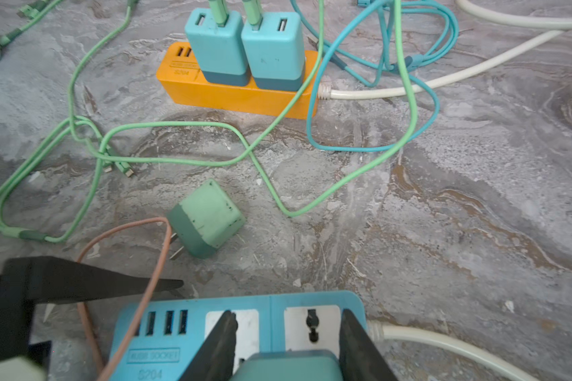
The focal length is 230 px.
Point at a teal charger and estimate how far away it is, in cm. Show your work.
Position in the image: (286, 377)
Opposite edges: (233, 374), (342, 374)
Apparent size = 342 − 233 = 109 px
Physical size ≈ 3.6 cm
Depth = focal length × physical size ÷ apparent size = 230 × 3.6 ÷ 109 = 7.6 cm
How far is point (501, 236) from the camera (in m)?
0.168
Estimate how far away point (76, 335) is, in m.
0.178
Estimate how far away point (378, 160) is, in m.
0.173
